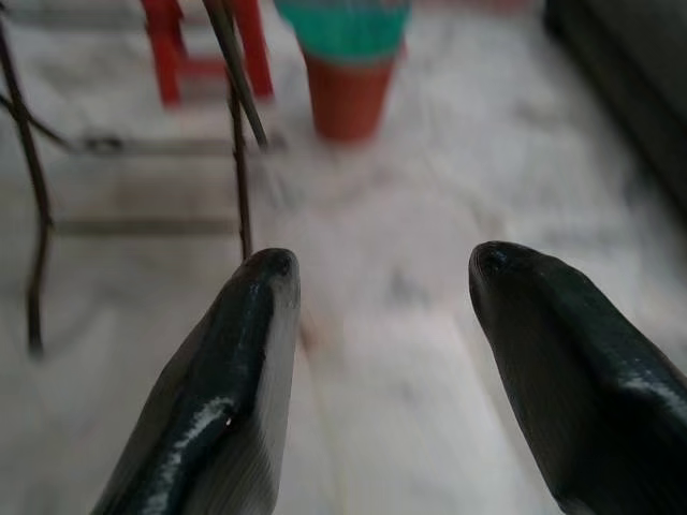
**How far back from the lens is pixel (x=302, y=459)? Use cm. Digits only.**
75.5

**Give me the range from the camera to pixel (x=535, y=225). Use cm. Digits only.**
105.6

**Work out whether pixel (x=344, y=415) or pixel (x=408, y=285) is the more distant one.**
pixel (x=408, y=285)

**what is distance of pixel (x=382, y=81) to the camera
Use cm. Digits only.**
102.5

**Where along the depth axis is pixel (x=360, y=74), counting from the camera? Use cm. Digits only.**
98.7

